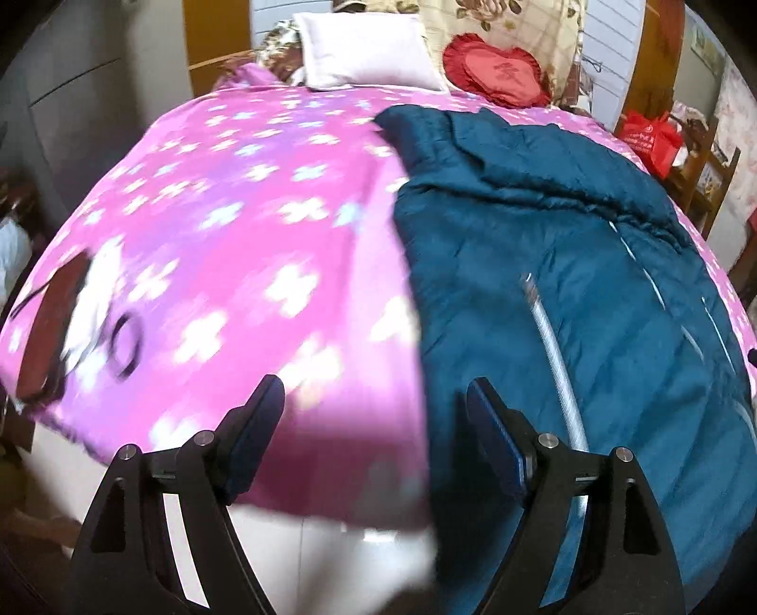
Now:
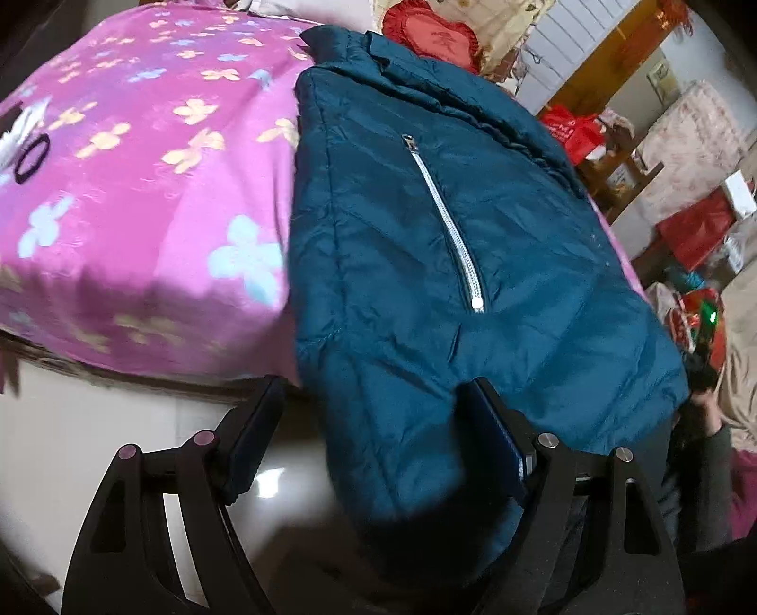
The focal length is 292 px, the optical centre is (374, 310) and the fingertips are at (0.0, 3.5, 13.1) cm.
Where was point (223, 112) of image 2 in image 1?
[325, 291]
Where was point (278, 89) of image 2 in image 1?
[374, 227]
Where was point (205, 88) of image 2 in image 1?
[292, 239]
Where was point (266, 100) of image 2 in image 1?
[367, 254]
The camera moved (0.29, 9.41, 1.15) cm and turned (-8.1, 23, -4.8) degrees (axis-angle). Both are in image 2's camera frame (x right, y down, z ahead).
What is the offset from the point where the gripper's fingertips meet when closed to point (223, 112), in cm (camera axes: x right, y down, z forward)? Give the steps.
Same point in image 1: (325, 291)
Lens distortion: too large to triangulate
Depth ≈ 14.9 cm
Right of the camera ≈ -10.6 cm
Down from the camera ≈ -13.9 cm
Offset = (right, down, depth) − fingertips = (-10.6, -13.9, 14.9) − (0.0, 3.5, 13.1) = (-10.6, -17.4, 1.8) cm
If I closed now, would that point be between the fingertips? no
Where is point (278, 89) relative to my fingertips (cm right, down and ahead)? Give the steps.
Same point in image 1: (374, 227)
Lens distortion: too large to triangulate
Depth ≈ 19.7 cm
Right of the camera ≈ -8.6 cm
Down from the camera ≈ -19.9 cm
Offset = (right, down, depth) − fingertips = (-8.6, -19.9, 19.7) − (0.0, 3.5, 13.1) = (-8.6, -23.4, 6.6) cm
If I closed now, would that point be between the fingertips? no
